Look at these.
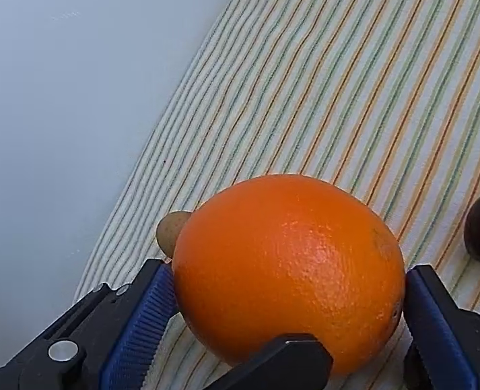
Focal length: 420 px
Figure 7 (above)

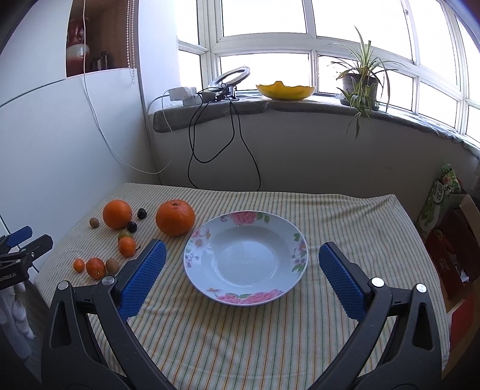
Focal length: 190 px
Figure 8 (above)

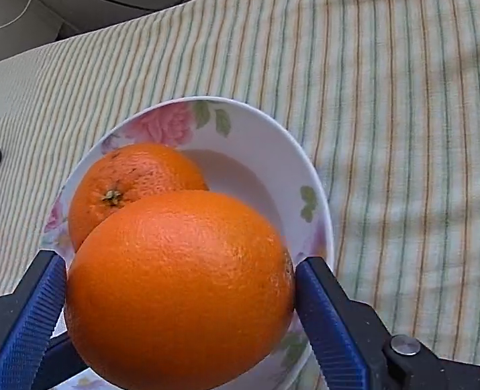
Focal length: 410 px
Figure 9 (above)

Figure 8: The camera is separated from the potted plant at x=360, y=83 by 34 cm.
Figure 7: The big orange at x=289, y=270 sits 10 cm from the camera.
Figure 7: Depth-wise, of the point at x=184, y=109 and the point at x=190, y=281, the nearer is the point at x=190, y=281.
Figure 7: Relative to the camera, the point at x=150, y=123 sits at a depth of 27 cm.
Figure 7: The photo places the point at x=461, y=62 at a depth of 14 cm.
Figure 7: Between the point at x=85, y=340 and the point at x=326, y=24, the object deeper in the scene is the point at x=326, y=24.
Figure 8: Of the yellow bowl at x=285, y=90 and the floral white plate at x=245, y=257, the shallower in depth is the floral white plate.
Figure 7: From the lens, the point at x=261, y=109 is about 20 cm away.
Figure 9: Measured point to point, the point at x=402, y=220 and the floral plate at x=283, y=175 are 6 cm apart.
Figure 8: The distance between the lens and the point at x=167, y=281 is 24 cm.
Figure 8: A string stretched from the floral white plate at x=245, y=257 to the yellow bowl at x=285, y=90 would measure 45 cm.
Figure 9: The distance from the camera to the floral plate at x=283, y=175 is 18 cm.
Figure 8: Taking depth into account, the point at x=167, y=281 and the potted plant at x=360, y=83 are 58 cm apart.
